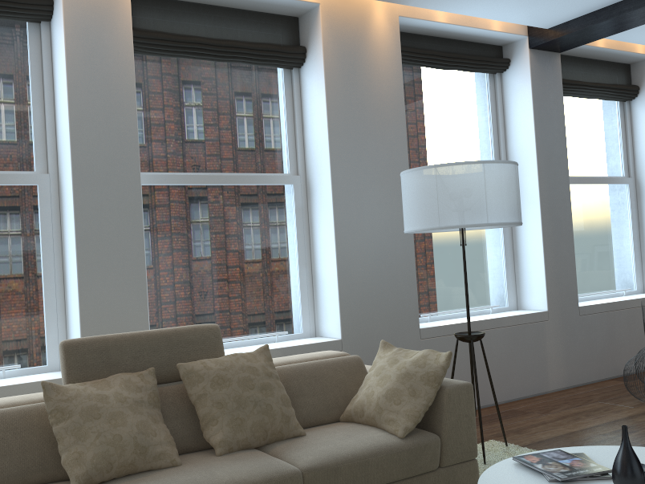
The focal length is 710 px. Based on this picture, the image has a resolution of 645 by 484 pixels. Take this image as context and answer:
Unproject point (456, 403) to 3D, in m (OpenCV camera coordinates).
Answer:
(0.64, 0.78, 3.45)

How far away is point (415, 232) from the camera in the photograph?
14.9ft

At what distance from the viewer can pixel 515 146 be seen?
6.23 meters

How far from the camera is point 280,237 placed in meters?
5.04

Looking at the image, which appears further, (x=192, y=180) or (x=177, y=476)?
(x=192, y=180)

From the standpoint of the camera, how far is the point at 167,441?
3.07 metres

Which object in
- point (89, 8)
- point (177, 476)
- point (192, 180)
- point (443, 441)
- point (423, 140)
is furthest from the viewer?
point (423, 140)

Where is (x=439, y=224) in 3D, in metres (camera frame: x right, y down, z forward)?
(0.66, -0.10, 4.02)

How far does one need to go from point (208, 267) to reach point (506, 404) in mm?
2619

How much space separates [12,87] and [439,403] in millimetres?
3017

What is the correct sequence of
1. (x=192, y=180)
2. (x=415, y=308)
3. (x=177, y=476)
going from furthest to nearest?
1. (x=415, y=308)
2. (x=192, y=180)
3. (x=177, y=476)

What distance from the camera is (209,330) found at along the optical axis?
3576 millimetres

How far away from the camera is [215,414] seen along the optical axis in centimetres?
324

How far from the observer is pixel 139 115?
4.57 m

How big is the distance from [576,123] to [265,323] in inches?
152

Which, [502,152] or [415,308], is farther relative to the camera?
[502,152]

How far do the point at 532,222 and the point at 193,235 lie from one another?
300 cm

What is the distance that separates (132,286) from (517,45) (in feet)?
13.0

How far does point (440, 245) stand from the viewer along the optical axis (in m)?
5.85

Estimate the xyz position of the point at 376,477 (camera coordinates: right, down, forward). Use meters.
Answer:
(0.24, 1.04, 3.17)

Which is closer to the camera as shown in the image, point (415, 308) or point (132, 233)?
point (132, 233)

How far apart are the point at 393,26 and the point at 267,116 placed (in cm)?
117

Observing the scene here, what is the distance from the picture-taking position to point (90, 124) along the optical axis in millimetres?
4028
